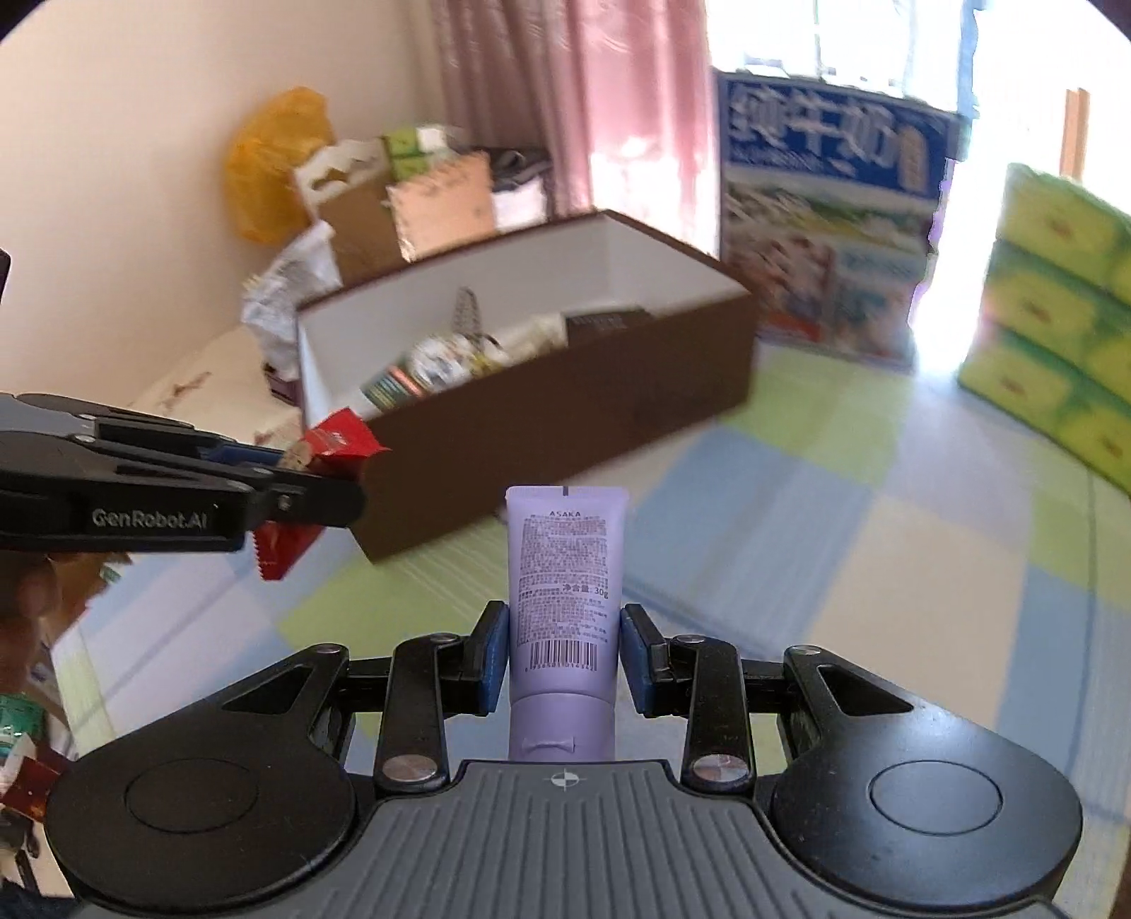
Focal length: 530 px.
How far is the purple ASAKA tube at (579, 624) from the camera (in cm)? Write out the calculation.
Physical span ≈ 2.6 cm
Edges: (510, 624), (619, 624)
Span in pixels = 619 − 510 = 109 px
Distance from the camera = focal length × physical span / span in pixels = 530 × 2.6 / 109 = 12.6 cm
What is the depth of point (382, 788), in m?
0.053
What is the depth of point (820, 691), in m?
0.072
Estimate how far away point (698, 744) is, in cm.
6.3
